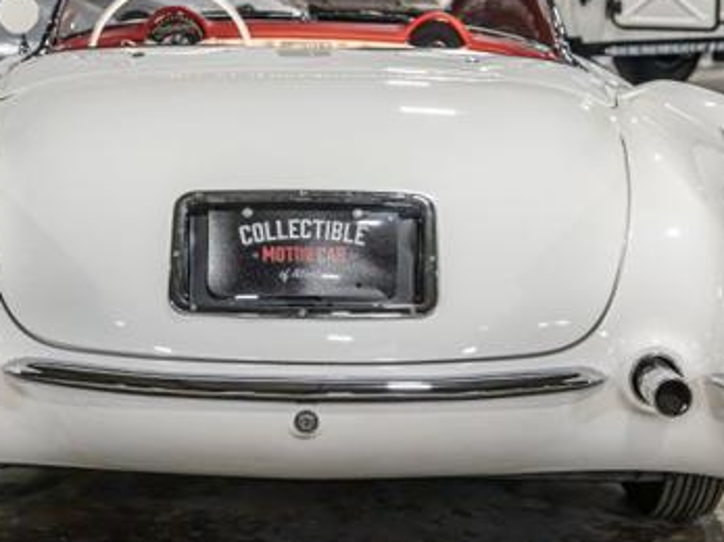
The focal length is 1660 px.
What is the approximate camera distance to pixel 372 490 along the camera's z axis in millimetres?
3345

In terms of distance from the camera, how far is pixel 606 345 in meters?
2.58

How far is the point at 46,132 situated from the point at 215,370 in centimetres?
52

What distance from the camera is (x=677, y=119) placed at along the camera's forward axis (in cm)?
289

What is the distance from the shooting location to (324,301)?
100 inches

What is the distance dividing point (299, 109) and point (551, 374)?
1.94 ft

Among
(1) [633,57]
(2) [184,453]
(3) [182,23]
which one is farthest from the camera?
(1) [633,57]

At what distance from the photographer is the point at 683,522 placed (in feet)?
10.3

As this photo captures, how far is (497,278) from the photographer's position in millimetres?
2577

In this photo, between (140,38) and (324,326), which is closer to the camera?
(324,326)

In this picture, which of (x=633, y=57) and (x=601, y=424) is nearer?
(x=601, y=424)

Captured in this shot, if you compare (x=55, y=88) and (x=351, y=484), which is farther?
(x=351, y=484)

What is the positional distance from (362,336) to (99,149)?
53 centimetres

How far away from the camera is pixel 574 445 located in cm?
257

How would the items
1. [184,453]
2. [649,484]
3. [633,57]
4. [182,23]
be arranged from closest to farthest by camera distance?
[184,453] → [649,484] → [182,23] → [633,57]

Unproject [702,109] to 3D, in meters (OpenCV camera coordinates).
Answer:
(0.60, -0.28, 2.92)

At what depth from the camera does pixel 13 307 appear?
8.40 feet

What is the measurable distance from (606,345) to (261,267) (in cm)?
55

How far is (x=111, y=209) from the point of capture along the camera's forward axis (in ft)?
8.48

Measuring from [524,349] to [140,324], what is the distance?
1.93ft

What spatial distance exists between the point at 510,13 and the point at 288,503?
165 cm

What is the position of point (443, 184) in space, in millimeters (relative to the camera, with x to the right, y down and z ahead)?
(128, -136, 2608)

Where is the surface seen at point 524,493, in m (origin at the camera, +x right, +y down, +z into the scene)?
(0.33, 0.45, 3.36)
